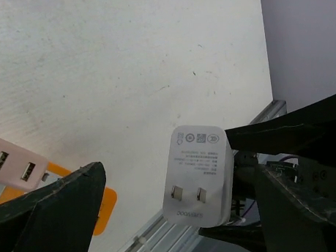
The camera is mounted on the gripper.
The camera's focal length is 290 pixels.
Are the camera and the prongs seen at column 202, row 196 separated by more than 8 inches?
no
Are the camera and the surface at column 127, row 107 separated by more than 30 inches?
no
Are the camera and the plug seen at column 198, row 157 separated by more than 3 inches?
yes
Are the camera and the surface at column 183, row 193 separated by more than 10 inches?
no
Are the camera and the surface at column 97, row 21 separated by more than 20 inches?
no
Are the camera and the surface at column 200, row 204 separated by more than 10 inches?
no
